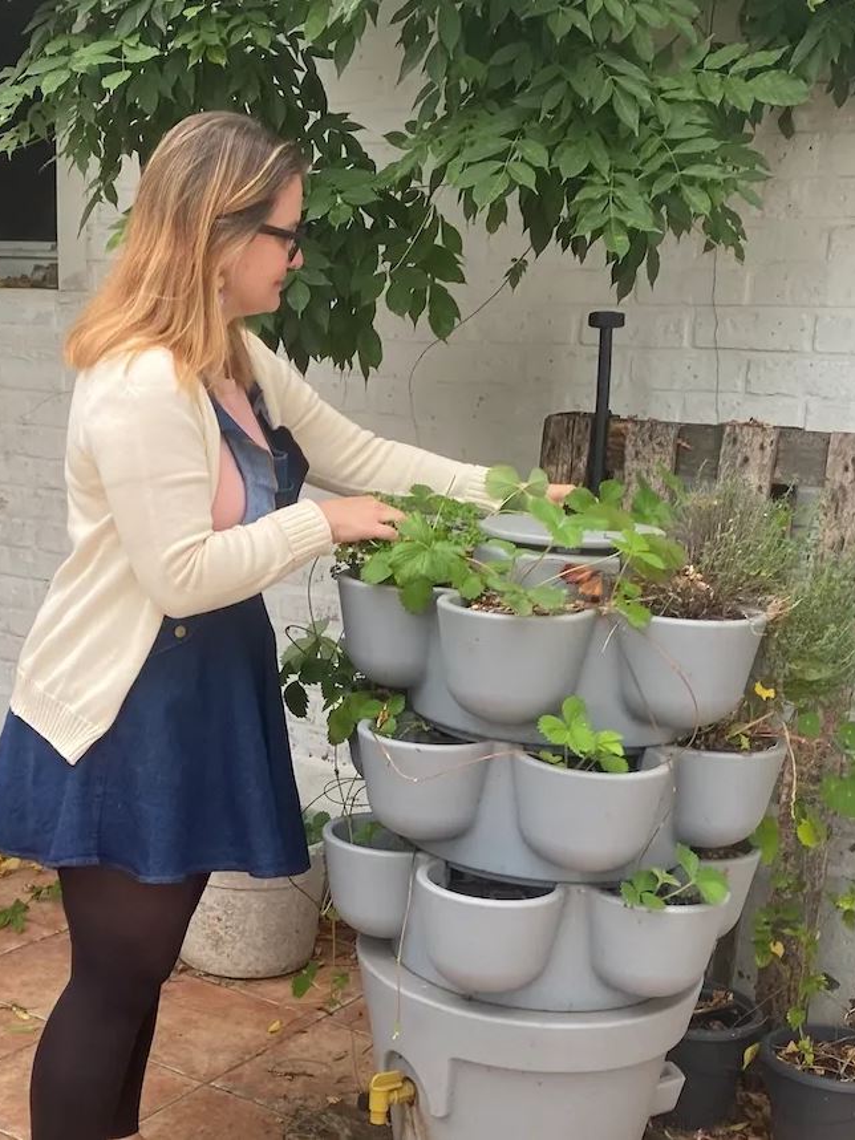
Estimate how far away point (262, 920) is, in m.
3.271
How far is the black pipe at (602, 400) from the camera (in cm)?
266.0
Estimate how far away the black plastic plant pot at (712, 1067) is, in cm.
269.7
